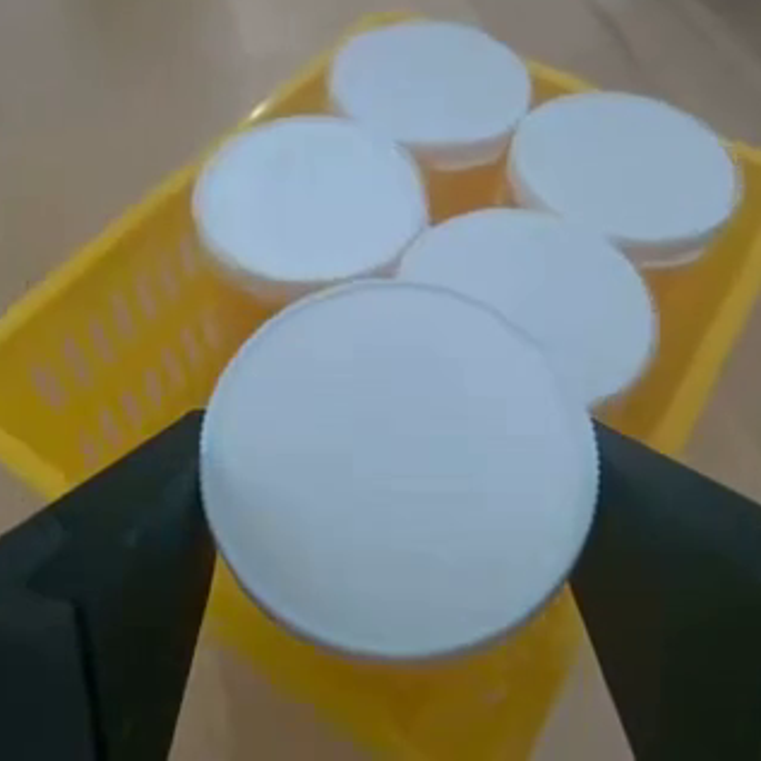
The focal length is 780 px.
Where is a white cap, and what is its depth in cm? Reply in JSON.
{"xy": [402, 445], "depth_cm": 9.3}
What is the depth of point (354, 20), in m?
0.31
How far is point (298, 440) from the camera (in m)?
0.09
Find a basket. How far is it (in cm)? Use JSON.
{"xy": [87, 368], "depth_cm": 16.7}
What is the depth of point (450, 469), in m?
0.09
